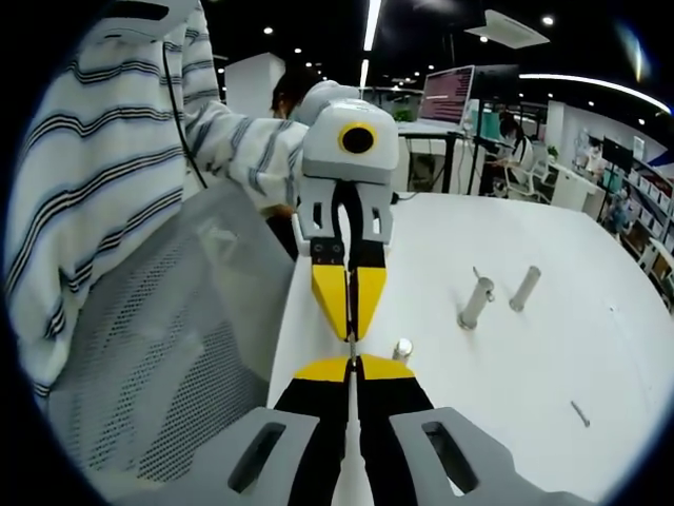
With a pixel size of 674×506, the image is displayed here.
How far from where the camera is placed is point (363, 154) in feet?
0.504

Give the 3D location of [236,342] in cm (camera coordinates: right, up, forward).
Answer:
(-12.2, -9.2, 21.4)

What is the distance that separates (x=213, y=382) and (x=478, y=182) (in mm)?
2305

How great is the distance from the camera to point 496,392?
0.158m

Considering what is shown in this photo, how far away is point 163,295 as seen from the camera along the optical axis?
15.6 centimetres

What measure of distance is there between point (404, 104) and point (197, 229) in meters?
5.700

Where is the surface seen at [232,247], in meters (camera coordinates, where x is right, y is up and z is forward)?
(-0.142, 0.014, 0.252)

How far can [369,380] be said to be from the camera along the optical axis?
87 mm

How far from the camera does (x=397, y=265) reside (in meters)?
0.328

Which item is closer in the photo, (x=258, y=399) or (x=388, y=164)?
(x=388, y=164)

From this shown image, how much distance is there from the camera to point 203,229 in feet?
0.718

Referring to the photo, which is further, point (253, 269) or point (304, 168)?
point (253, 269)

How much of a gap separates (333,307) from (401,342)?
6.2 centimetres

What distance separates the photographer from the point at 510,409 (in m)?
0.138

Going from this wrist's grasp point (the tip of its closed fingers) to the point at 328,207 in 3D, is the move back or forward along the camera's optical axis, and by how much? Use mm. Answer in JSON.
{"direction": "forward", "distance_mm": 39}

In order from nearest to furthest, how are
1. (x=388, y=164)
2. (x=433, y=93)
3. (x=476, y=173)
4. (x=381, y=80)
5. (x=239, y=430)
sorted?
(x=239, y=430) < (x=388, y=164) < (x=433, y=93) < (x=476, y=173) < (x=381, y=80)

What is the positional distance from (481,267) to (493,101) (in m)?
1.811

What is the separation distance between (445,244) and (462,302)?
13.8cm

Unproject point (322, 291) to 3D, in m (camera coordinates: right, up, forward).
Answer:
(-0.015, -0.020, 0.133)

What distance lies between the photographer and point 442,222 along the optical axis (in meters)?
0.433

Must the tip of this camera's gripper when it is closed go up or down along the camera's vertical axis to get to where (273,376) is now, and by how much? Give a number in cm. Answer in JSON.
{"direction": "down", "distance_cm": 5.5}

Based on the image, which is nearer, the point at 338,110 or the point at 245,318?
the point at 338,110

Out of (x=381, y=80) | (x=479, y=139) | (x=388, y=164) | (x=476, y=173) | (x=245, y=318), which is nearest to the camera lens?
(x=388, y=164)

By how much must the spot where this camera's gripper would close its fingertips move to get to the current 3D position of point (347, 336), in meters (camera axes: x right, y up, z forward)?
(-0.004, 0.015, 0.003)

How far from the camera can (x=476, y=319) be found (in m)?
0.219

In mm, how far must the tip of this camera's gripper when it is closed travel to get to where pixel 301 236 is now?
89

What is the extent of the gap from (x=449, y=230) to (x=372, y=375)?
1.256 ft
